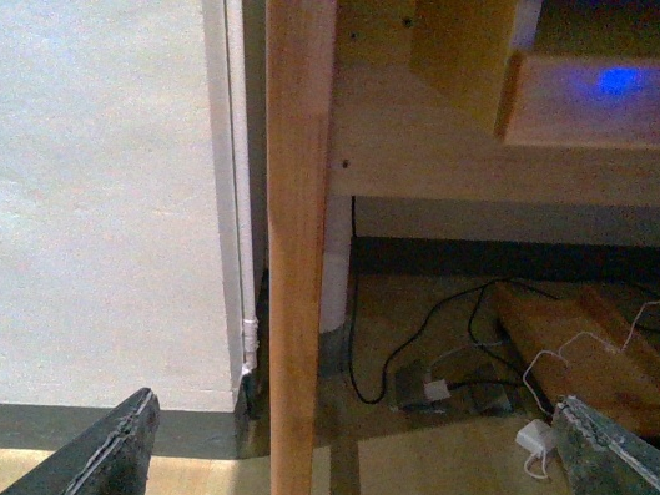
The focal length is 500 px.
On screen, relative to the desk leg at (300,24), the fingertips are lower.
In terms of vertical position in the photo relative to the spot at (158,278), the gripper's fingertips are further down.
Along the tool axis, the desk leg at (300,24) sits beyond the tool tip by 22.6 cm.
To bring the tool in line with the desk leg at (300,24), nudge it left.
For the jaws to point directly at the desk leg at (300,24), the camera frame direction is up.
